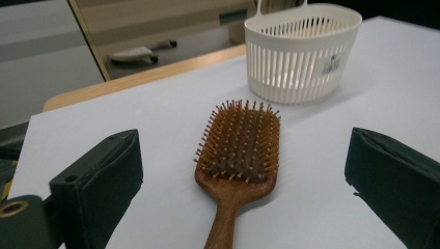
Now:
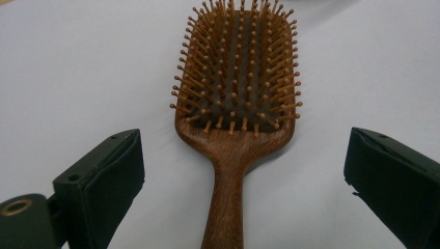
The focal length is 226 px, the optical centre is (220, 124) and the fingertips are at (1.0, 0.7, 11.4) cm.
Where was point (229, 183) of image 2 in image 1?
[226, 213]
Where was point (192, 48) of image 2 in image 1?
[212, 127]
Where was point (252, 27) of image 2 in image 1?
[250, 118]
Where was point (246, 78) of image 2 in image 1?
[243, 146]
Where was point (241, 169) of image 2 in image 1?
[235, 206]
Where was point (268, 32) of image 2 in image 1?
[259, 121]
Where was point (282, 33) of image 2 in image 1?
[270, 123]
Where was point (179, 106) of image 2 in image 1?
[199, 161]
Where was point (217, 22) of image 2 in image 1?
[229, 114]
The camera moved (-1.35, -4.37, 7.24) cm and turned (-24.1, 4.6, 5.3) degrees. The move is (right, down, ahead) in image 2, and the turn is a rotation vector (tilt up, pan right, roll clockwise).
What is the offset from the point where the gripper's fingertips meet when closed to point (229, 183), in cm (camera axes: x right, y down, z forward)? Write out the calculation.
Match in image 1: (226, 213)
Lens distortion: small
Without the rotation = (226, 213) rotated by (24.1, -4.6, -5.3) degrees = (211, 114)
Shift in y = 114 - 183 = -69 px
Pixels from centre = 114 - 124 = -10 px
Depth = (focal length · move down - pixels from centre · move ahead) / shift = (226 · (-4.37) - (-10) · 7.24) / (-69) = (-987.62 - (-72.4)) / (-69) = -915.22 / (-69) = 13.3 cm
Right of the camera = (x - centre x) · depth / focal length = (229 - 220) · 13.3 / 226 = 0.5 cm
Down from the camera = (y - centre y) · depth / focal length = (183 - 124) · 13.3 / 226 = 3.5 cm
Offset = (right, down, depth) - fingertips = (0.5, 3.5, 13.3) - (1.0, 0.7, 11.4) = (-0.5, 2.8, 1.9) cm
Between the fingers? no
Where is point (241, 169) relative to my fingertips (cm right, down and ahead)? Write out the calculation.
Match in image 1: (235, 206)
Lens distortion: small
Without the rotation = (235, 206) rotated by (24.1, -4.6, -5.3) degrees = (219, 107)
Shift in y = 107 - 169 = -62 px
Pixels from centre = 107 - 124 = -17 px
Depth = (focal length · move down - pixels from centre · move ahead) / shift = (226 · (-4.37) - (-17) · 7.24) / (-62) = (-987.62 - (-123.08)) / (-62) = -864.54 / (-62) = 13.9 cm
Right of the camera = (x - centre x) · depth / focal length = (241 - 220) · 13.9 / 226 = 1.3 cm
Down from the camera = (y - centre y) · depth / focal length = (169 - 124) · 13.9 / 226 = 2.8 cm
Offset = (right, down, depth) - fingertips = (1.3, 2.8, 13.9) - (1.0, 0.7, 11.4) = (0.3, 2.1, 2.5) cm
Between the fingers? no
